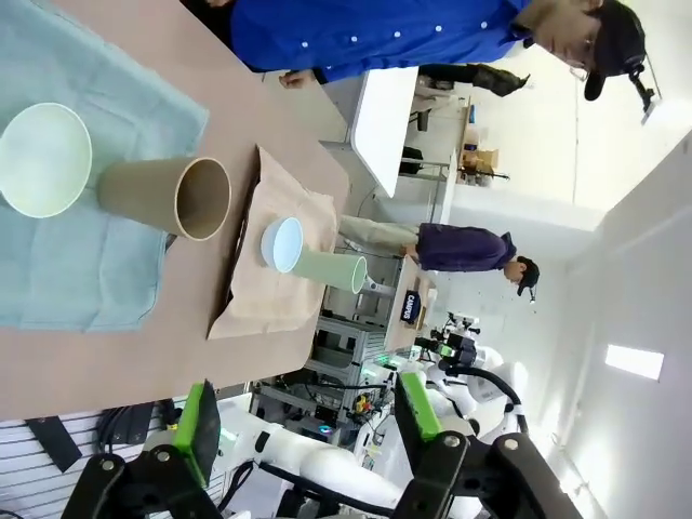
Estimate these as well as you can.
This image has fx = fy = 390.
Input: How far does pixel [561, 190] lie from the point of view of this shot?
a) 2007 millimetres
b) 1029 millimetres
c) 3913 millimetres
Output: c
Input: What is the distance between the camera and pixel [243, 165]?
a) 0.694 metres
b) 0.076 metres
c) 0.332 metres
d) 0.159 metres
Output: a
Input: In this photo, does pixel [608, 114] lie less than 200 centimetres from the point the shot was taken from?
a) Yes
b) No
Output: b
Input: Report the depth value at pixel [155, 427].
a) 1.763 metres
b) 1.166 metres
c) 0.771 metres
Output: c
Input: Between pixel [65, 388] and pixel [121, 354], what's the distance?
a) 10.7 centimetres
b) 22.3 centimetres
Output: a
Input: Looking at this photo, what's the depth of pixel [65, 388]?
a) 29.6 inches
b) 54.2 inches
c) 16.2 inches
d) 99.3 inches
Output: c
